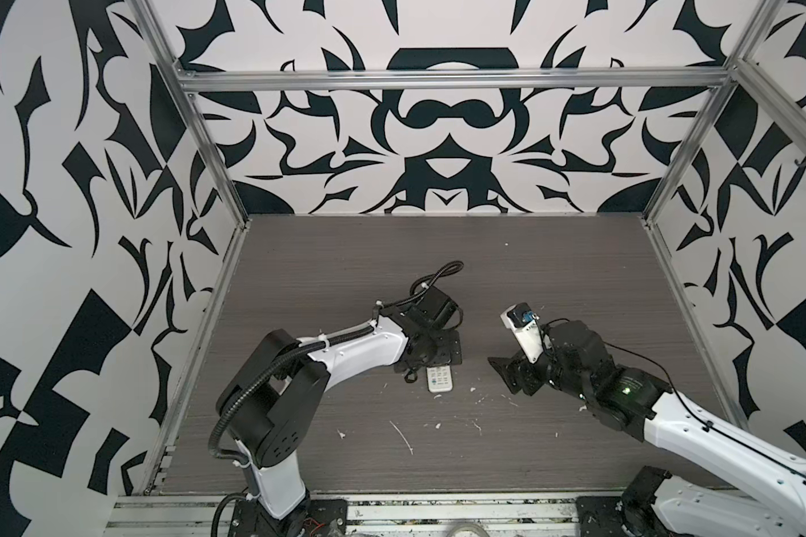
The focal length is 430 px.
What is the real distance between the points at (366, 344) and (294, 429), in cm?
13.8
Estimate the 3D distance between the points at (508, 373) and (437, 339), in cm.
17.7
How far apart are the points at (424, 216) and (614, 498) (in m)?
0.824
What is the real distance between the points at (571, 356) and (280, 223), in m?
0.919
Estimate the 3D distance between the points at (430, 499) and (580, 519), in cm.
26.3
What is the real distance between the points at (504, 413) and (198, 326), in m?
0.756
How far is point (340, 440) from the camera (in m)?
0.851
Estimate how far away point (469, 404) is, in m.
0.897
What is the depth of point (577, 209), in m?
1.273
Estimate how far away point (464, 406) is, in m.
0.892
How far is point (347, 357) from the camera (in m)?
0.542
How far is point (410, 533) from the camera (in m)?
0.743
